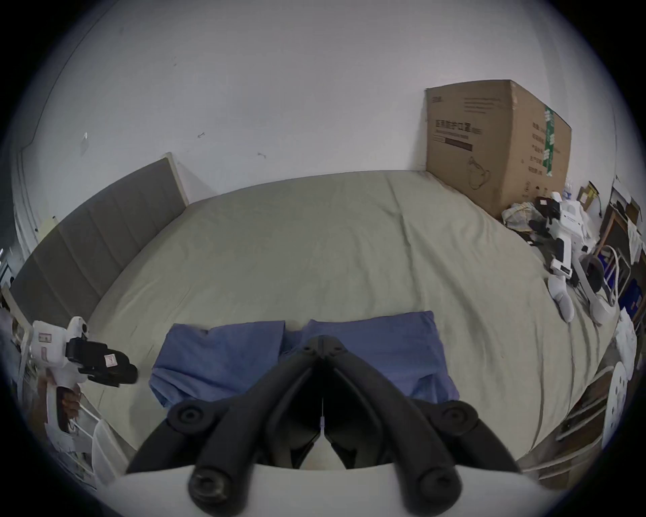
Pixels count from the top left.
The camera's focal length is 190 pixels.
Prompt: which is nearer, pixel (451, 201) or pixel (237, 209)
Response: pixel (451, 201)

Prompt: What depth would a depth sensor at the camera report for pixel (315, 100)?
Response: 73.6 cm

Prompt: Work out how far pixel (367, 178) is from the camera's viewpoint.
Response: 84.1 cm

